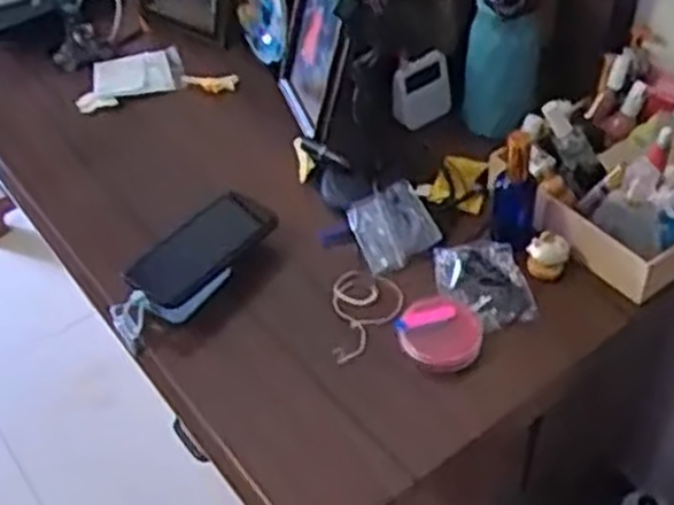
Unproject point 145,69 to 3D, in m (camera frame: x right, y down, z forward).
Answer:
(-0.253, -0.242, 1.178)

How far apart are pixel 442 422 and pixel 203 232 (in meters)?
0.344

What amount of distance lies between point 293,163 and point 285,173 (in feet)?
0.054

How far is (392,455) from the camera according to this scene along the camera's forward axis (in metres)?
0.795

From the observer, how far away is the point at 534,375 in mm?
853

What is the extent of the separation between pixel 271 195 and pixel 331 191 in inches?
3.22

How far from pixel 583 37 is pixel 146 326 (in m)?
0.566

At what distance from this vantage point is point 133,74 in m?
1.195

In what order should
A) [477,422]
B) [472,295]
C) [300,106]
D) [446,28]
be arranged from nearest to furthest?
1. [477,422]
2. [472,295]
3. [446,28]
4. [300,106]

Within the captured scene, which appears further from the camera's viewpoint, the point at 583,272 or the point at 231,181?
the point at 231,181

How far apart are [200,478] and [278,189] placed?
1178mm

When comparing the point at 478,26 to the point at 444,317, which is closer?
the point at 444,317

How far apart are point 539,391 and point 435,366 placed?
9.9 centimetres

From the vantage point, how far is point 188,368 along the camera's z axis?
903 mm

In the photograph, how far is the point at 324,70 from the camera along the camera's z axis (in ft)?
3.430

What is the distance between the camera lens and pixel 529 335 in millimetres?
890

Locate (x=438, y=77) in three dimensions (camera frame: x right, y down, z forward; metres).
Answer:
(0.120, -0.209, 1.074)

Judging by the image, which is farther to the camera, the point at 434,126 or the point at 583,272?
the point at 434,126

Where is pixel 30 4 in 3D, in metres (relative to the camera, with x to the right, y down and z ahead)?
(-0.417, -0.338, 1.211)

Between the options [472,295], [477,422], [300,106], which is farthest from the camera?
[300,106]

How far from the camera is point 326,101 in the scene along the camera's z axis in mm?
1072

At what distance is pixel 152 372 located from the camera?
36.36 inches

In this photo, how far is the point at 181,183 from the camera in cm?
121.5
